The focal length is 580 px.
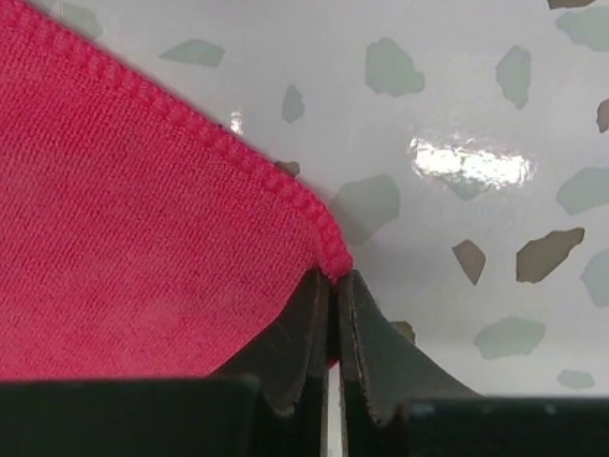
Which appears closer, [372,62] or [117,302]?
[372,62]

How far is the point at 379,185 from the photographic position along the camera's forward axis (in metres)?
0.139

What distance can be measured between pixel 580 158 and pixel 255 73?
7.9 centimetres

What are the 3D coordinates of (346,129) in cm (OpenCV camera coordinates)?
(1.0, -2.3, 13.3)

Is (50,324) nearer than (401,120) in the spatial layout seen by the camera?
No

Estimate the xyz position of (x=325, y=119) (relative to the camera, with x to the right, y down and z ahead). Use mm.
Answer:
(5, -25, 132)

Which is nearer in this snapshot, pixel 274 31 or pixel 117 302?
pixel 274 31

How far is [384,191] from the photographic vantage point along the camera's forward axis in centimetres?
14.0

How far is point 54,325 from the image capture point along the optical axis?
0.157 metres

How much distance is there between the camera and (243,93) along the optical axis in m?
0.130

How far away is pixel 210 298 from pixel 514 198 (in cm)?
8.1

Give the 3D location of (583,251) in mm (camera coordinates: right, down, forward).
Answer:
(73, 6, 145)

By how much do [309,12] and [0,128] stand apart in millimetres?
74

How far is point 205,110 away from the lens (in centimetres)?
13.2

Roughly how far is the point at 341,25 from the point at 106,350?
0.347 feet

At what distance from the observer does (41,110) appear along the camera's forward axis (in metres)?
0.131

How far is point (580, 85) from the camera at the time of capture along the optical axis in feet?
0.412

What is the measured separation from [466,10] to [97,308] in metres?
0.116

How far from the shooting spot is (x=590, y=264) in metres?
0.147

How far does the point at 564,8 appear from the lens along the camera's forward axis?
118 millimetres

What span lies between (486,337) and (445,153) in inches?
2.26
